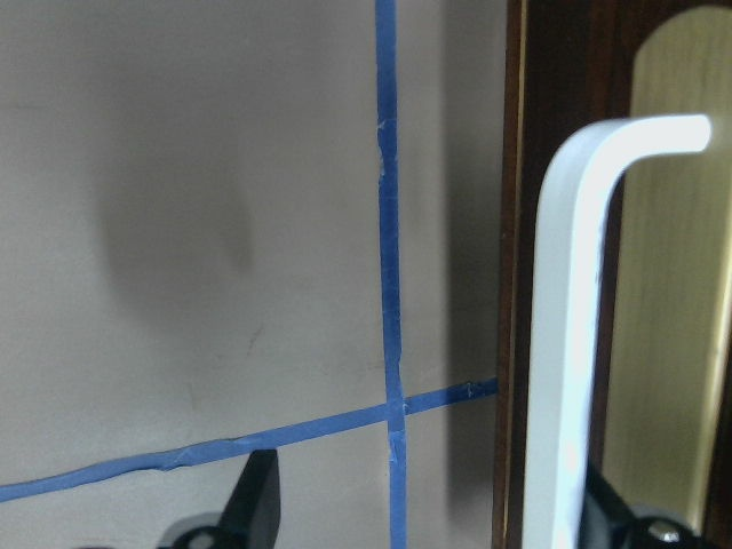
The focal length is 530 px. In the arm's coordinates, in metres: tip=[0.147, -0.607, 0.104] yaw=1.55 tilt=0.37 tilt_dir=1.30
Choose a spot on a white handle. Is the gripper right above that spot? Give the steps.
White handle: at (586, 168)
Spot straight below the gripper: (316, 353)
Error right in the image: about 0.032 m
Error up in the image: about 0.088 m
Image right, in the arm's axes = (cos(yaw), sin(yaw)) = (cos(1.55), sin(1.55)) = (0.021, 1.000)
Image up, in the arm's axes = (-sin(yaw), cos(yaw)) = (-1.000, 0.021)
Move = error right * image right + error up * image up = 0.032 * (0.021, 1.000) + 0.088 * (-1.000, 0.021) = (-0.087, 0.034) m
New position = tip + move = (0.147, -0.607) + (-0.087, 0.034) = (0.060, -0.573) m
Distance to move = sqrt((-0.087)^2 + 0.034^2) = 0.093 m
Lined up (within 0.02 m)? 0.093 >= 0.02, so no
